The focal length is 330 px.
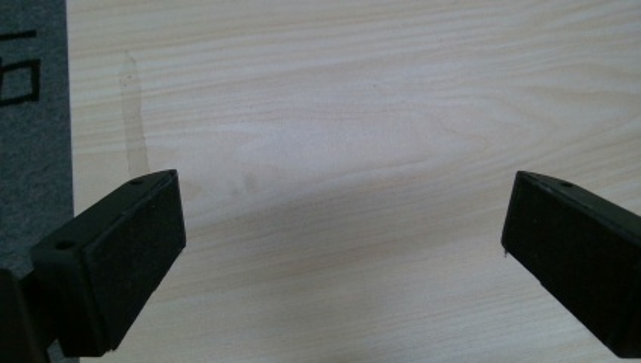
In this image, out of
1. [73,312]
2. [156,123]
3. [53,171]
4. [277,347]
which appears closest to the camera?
[73,312]

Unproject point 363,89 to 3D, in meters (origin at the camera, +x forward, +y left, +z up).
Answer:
(0.176, -0.023, 0.049)

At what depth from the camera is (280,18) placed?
7.27 inches

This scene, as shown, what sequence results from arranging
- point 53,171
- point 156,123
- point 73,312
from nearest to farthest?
point 73,312, point 156,123, point 53,171

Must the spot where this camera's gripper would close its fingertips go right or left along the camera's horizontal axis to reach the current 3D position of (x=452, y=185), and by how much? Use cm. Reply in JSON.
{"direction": "right", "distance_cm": 5.7}

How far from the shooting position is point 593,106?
0.18 metres

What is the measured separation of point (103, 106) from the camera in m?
0.17

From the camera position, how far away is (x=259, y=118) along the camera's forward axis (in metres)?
0.17

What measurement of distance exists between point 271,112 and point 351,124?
0.141ft

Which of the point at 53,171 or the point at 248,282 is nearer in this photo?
the point at 248,282

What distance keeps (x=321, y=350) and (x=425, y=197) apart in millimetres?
89

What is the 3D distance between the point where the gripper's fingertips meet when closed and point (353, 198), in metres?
0.05

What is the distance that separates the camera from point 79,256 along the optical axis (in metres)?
0.06

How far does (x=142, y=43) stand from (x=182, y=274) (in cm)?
12.9

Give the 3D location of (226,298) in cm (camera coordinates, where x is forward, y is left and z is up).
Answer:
(15.6, 4.5, -5.6)

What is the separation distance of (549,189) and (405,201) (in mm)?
83

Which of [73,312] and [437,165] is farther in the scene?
[437,165]

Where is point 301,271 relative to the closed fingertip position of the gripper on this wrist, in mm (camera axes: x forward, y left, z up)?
(47, 19, -41)

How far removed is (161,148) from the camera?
169mm

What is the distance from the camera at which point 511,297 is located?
0.15 metres

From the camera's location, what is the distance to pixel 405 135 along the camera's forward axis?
17.2 cm

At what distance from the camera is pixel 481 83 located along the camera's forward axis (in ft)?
0.59

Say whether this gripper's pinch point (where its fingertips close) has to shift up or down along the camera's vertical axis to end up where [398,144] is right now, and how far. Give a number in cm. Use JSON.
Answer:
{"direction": "up", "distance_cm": 2.1}

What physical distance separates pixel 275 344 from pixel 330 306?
0.03 metres

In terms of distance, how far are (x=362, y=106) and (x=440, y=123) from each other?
42 mm

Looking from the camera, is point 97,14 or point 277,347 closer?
point 277,347

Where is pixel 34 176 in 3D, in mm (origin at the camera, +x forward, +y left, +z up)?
(779, 686, 13)
